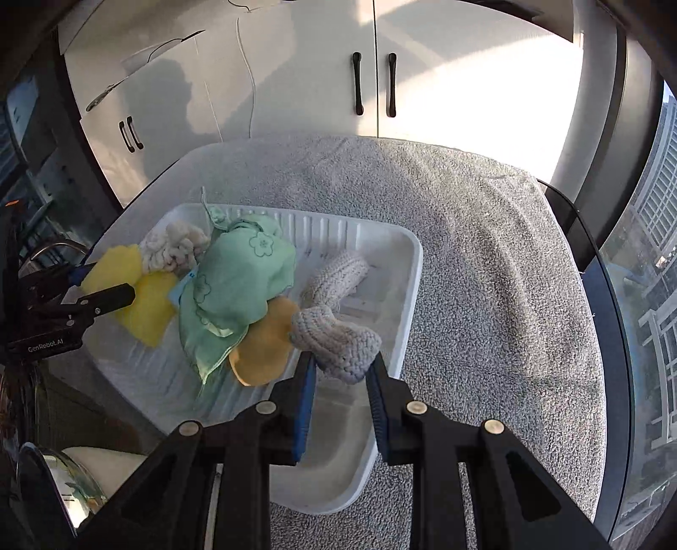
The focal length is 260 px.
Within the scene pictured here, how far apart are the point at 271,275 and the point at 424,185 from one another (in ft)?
0.767

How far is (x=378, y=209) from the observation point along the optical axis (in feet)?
0.834

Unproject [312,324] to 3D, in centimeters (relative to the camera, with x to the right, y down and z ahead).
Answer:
(-1.3, 1.5, 12.7)

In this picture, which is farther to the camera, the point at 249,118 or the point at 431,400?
the point at 249,118

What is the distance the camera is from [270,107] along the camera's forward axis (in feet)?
1.406

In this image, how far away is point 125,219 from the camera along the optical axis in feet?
1.037

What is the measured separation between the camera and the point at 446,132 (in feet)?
1.275

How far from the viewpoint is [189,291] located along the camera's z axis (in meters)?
0.132

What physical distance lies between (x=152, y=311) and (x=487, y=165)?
18.03 inches

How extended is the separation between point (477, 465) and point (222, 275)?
13.0 centimetres

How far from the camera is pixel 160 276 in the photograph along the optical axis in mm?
185

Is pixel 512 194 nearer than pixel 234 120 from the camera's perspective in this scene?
Yes

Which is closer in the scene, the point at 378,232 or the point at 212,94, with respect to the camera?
the point at 378,232

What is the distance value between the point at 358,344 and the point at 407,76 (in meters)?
0.462

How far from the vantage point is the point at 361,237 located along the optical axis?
20.3cm

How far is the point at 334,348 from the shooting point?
11.8 centimetres

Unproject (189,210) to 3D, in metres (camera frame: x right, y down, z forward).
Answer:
(-0.166, -0.093, 0.243)

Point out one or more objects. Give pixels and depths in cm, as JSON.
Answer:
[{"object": "grey knitted sock", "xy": [338, 338], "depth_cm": 11.9}]
